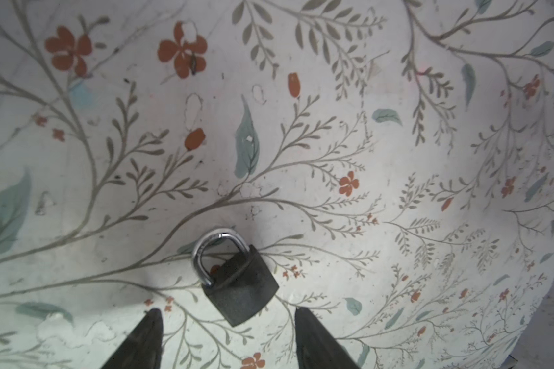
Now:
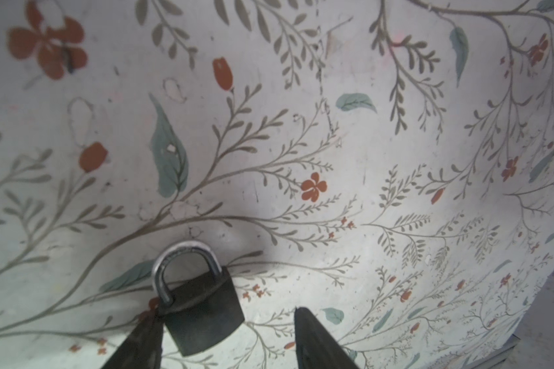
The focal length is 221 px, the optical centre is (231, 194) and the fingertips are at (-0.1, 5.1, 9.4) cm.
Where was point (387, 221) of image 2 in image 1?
[404, 222]
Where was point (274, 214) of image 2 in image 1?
[316, 203]
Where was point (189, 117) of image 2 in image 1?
[266, 115]
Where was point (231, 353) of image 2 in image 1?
[266, 329]
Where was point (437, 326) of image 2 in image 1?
[441, 333]
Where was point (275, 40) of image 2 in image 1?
[333, 63]
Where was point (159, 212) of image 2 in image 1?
[232, 190]
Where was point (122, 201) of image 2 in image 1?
[208, 177]
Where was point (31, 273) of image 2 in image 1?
[132, 229]
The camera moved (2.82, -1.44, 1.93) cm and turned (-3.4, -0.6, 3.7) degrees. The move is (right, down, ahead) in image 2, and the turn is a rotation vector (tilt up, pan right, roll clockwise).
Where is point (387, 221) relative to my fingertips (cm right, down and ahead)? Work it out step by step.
In image 1: (404, 222)
Lens distortion: small
Without the rotation = (404, 222) rotated by (3.4, 0.6, -3.7) degrees = (408, 198)
Parallax in y = 198 - 221 = -23 px
Pixels from centre = 198 - 194 = 4 px
Depth = (focal length * move down - pixels from centre * move ahead) / parallax = (221 * (-1.44) - 4 * 1.93) / (-23) = (-318.24 - 7.72) / (-23) = -325.96 / (-23) = 14.2 cm
Right of the camera = (x - centre x) * depth / focal length = (387 - 231) * 14.2 / 221 = 10.0 cm
Down from the camera = (y - centre y) * depth / focal length = (221 - 194) * 14.2 / 221 = 1.7 cm
Offset = (right, down, depth) - fingertips = (10.0, 1.7, 14.2) - (-0.1, 5.1, 9.4) = (10.1, -3.4, 4.8) cm
Between the fingers? no
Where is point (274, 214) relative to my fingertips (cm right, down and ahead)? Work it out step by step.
In image 1: (316, 203)
Lens distortion: small
Without the rotation = (316, 203) rotated by (3.4, 0.6, -3.7) degrees = (319, 184)
Parallax in x = 319 - 274 = 45 px
Pixels from centre = 319 - 231 = 88 px
Depth = (focal length * move right - pixels from centre * move ahead) / parallax = (221 * 2.82 - 88 * 1.93) / 45 = (623.22 - 169.84) / 45 = 453.38 / 45 = 10.1 cm
Right of the camera = (x - centre x) * depth / focal length = (274 - 231) * 10.1 / 221 = 2.0 cm
Down from the camera = (y - centre y) * depth / focal length = (214 - 194) * 10.1 / 221 = 0.9 cm
Offset = (right, down, depth) - fingertips = (2.0, 0.9, 10.1) - (-0.1, 5.1, 9.4) = (2.1, -4.2, 0.7) cm
Between the fingers? no
